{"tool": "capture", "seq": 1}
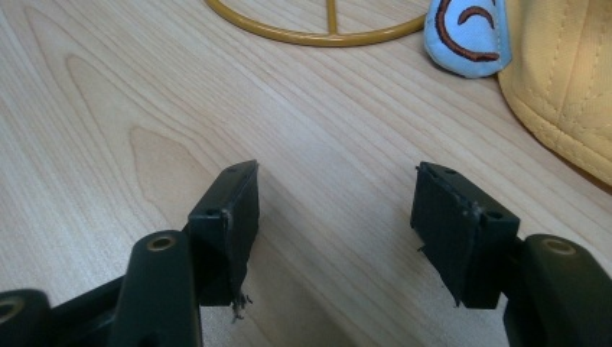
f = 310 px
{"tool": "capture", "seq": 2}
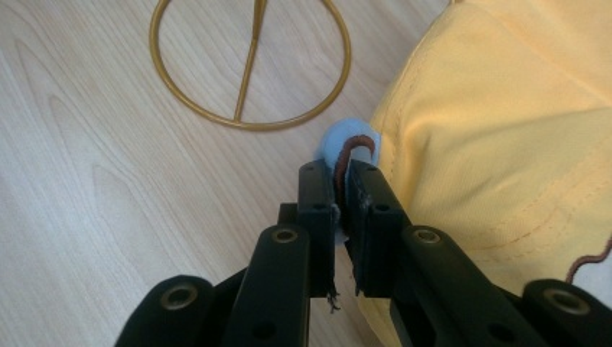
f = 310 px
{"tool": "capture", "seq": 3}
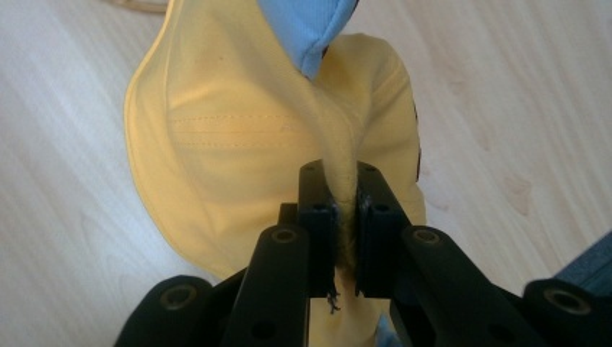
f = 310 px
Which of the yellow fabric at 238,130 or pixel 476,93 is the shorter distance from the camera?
the yellow fabric at 238,130
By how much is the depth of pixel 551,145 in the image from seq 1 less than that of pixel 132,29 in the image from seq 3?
86 mm
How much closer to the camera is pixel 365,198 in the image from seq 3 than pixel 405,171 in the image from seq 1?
33 mm
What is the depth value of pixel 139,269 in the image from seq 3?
approx. 208 mm
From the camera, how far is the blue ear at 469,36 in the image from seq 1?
approx. 132 mm
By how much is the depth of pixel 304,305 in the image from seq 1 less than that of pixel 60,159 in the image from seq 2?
109 mm
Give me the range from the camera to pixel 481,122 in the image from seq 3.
approx. 257 mm
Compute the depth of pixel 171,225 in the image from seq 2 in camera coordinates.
approx. 207 mm
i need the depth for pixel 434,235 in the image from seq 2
approx. 73 mm
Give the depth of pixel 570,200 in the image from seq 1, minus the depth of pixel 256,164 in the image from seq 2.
-117 mm
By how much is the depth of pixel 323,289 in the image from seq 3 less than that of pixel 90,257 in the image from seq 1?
22 mm
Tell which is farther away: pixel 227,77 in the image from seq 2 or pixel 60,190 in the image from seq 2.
pixel 227,77 in the image from seq 2
